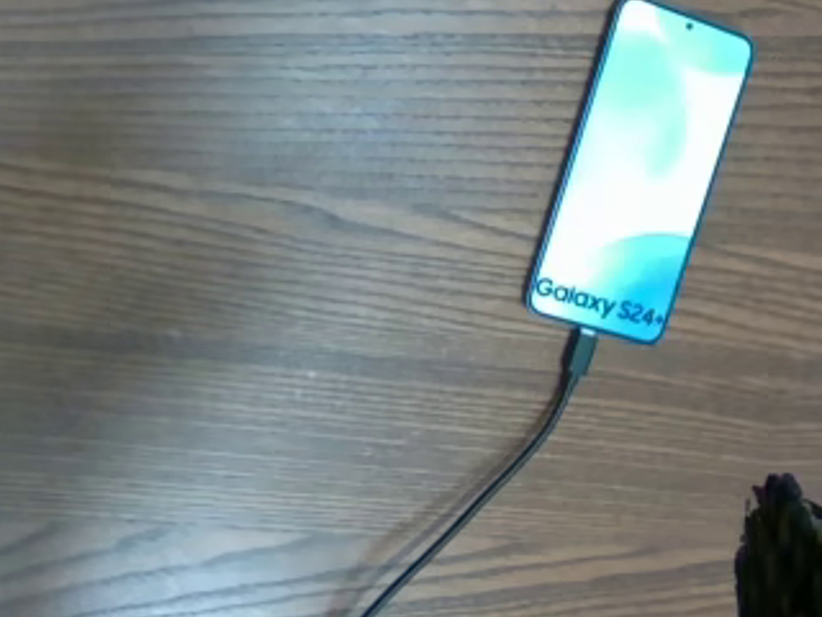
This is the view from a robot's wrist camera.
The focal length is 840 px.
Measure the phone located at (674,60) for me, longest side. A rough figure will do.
Around 16 cm long.

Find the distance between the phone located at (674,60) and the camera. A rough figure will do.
Approximately 40 cm.

